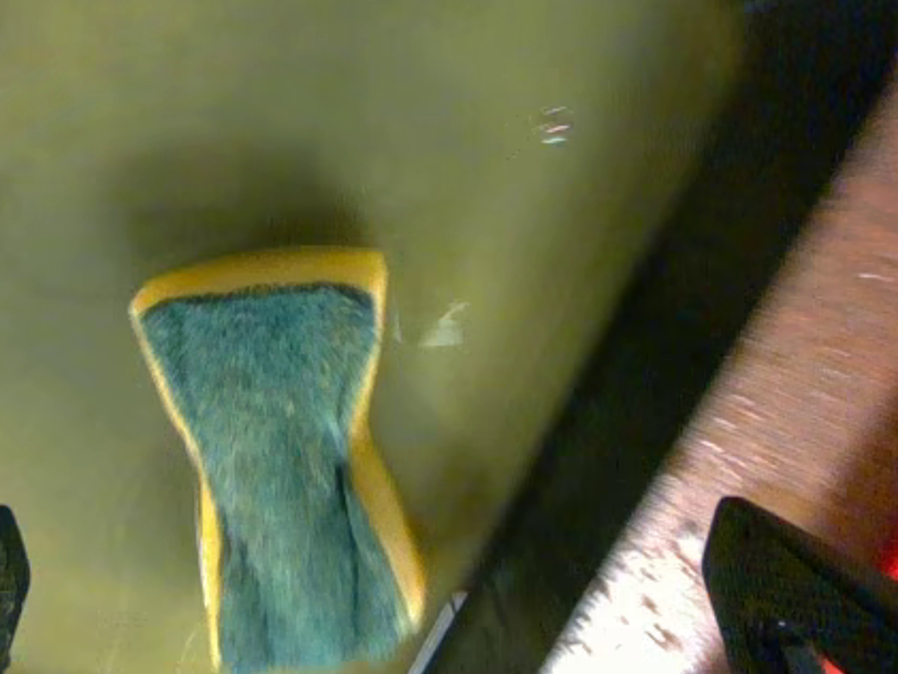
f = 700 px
How far does the arm still need to advance before the fingertips are even with the sponge in cm?
=> 5.1cm
Find how much the sponge is above or below the end effector axis, per the wrist camera. I need it in cm.
=> 0.6cm up
From the wrist camera, does the sponge show up left or right of the gripper?
=> left
